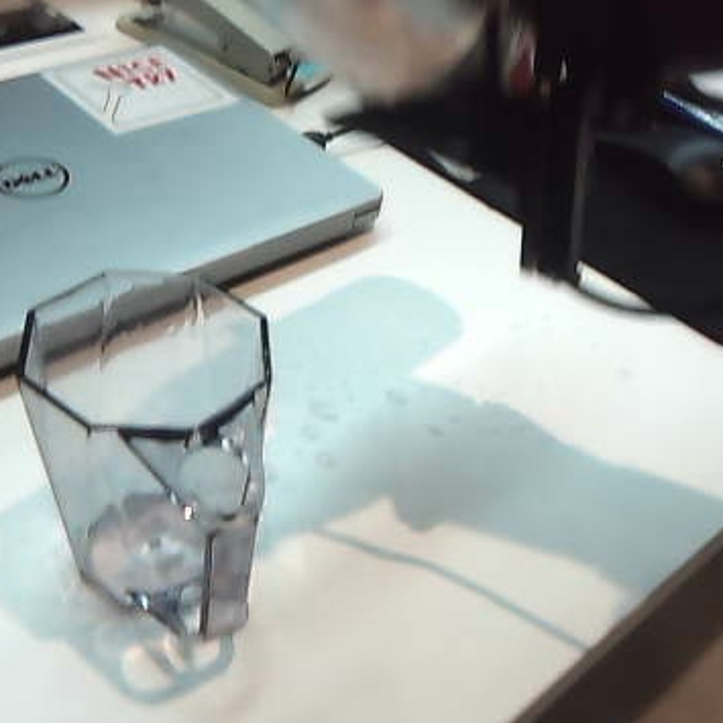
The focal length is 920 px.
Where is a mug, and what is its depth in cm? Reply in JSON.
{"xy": [153, 445], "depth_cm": 26.3}
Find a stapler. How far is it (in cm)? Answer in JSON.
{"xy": [210, 19], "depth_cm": 63.2}
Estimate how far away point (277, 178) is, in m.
0.521
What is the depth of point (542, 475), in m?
0.411
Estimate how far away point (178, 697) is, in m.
0.319
